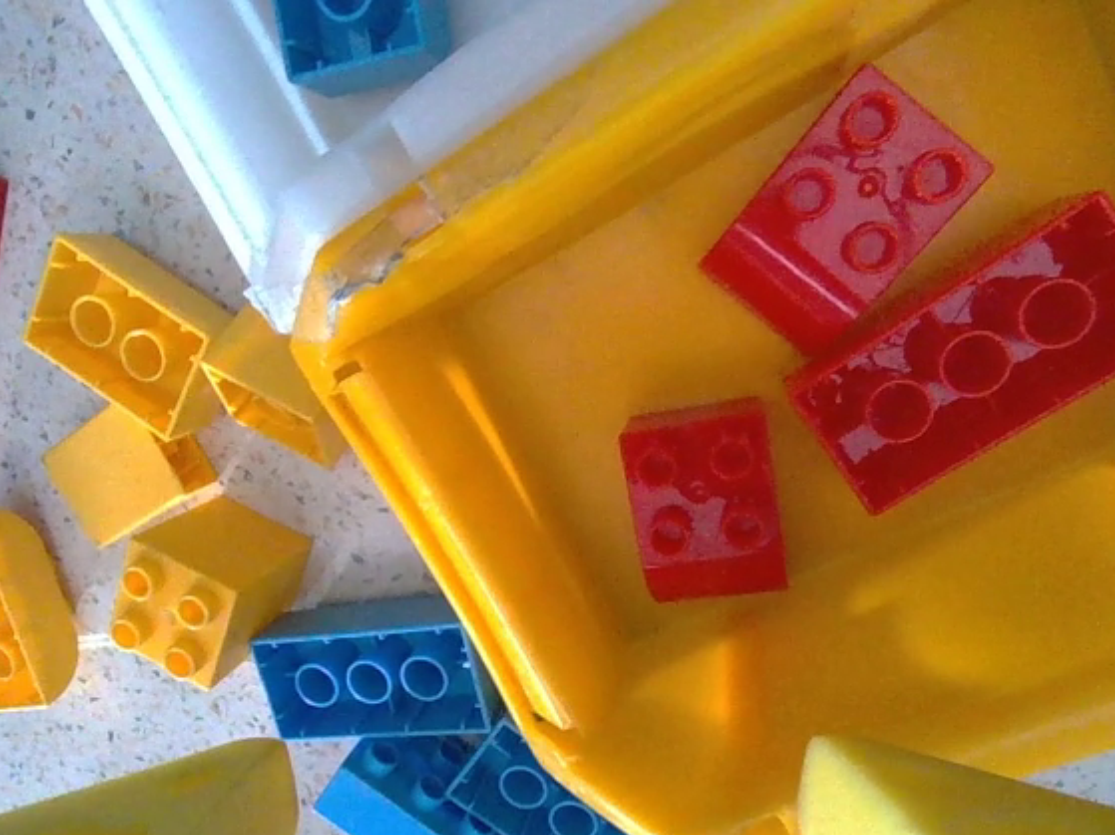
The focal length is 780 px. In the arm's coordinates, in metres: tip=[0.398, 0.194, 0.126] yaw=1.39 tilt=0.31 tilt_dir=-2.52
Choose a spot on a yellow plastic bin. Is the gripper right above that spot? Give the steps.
Yellow plastic bin: pixel (471, 539)
Going straight down, the gripper lands at: (630, 542)
Offset right in the image ≈ -0.031 m
Offset up in the image ≈ 0.004 m
Image right, in the arm's axes = (cos(yaw), sin(yaw)) = (cos(1.39), sin(1.39)) = (0.180, 0.984)
Image up, in the arm's axes = (-sin(yaw), cos(yaw)) = (-0.984, 0.180)
Move = offset right × image right + offset up × image up = -0.031 × (0.180, 0.984) + 0.004 × (-0.984, 0.180) = (-0.010, -0.030) m
Target = tip + move = (0.398, 0.194) + (-0.010, -0.030) = (0.388, 0.164) m
Length of the move = √((-0.010)² + (-0.030)²) = 0.032 m
Lined up (within 0.02 m)? 0.032 ≥ 0.02, so no
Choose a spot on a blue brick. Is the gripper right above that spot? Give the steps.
Blue brick: pixel (362, 30)
Going straight down, the gripper lands at: (630, 542)
Offset right in the image ≈ -0.058 m
Offset up in the image ≈ 0.109 m
Image right, in the arm's axes = (cos(yaw), sin(yaw)) = (cos(1.39), sin(1.39)) = (0.180, 0.984)
Image up, in the arm's axes = (-sin(yaw), cos(yaw)) = (-0.984, 0.180)
Move = offset right × image right + offset up × image up = -0.058 × (0.180, 0.984) + 0.109 × (-0.984, 0.180) = (-0.118, -0.037) m
Target = tip + move = (0.398, 0.194) + (-0.118, -0.037) = (0.280, 0.157) m
Length of the move = √((-0.118)² + (-0.037)²) = 0.124 m
Lined up (within 0.02 m)? 0.124 ≥ 0.02, so no
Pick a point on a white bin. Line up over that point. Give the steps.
White bin: pixel (212, 140)
Going straight down, the gripper lands at: (630, 542)
Offset right in the image ≈ -0.082 m
Offset up in the image ≈ 0.086 m
Image right, in the arm's axes = (cos(yaw), sin(yaw)) = (cos(1.39), sin(1.39)) = (0.180, 0.984)
Image up, in the arm's axes = (-sin(yaw), cos(yaw)) = (-0.984, 0.180)
Move = offset right × image right + offset up × image up = -0.082 × (0.180, 0.984) + 0.086 × (-0.984, 0.180) = (-0.099, -0.065) m
Target = tip + move = (0.398, 0.194) + (-0.099, -0.065) = (0.299, 0.129) m
Length of the move = √((-0.099)² + (-0.065)²) = 0.118 m
Already lined up (within 0.02 m)? 0.118 ≥ 0.02, so no
